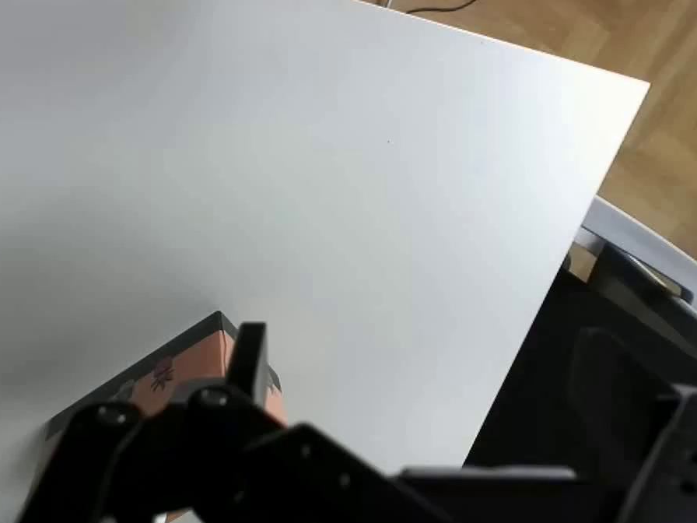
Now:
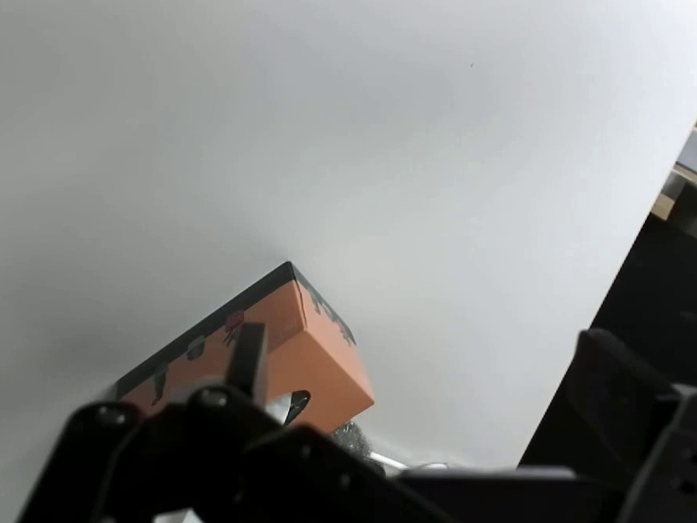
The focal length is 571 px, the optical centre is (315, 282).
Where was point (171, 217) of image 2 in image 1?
[106, 267]
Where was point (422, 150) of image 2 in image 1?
[344, 215]
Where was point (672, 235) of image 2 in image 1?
[588, 293]
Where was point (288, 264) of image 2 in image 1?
[217, 313]
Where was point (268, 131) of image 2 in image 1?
[200, 193]
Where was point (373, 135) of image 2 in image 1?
[298, 200]
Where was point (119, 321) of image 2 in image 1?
[53, 362]
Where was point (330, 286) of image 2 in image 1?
hidden
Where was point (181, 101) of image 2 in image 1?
[118, 163]
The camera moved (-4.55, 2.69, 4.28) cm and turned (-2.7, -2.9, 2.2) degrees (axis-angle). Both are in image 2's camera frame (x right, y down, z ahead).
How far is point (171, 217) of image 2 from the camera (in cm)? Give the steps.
Same point in image 1: (106, 267)
Lens distortion: small
Without the rotation = (106, 267) rotated by (2.7, 2.9, -2.2) degrees = (137, 248)
Parallax in x = 137 - 171 = -34 px
Pixels from centre = 137 - 315 = -178 px
Depth = (focal length * move right - pixels from centre * move ahead) / parallax = (571 * (-4.55) - (-178) * 4.28) / (-34) = (-2598.05 - (-761.84)) / (-34) = -1836.21 / (-34) = 54.0 cm
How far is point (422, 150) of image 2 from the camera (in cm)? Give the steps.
Same point in image 1: (344, 215)
Lens distortion: small
Without the rotation = (344, 215) rotated by (2.7, 2.9, -2.2) degrees = (370, 186)
Parallax in x = 370 - 422 = -52 px
Pixels from centre = 370 - 315 = 55 px
Depth = (focal length * move right - pixels from centre * move ahead) / parallax = (571 * (-4.55) - 55 * 4.28) / (-52) = (-2598.05 - 235.4) / (-52) = -2833.45 / (-52) = 54.5 cm
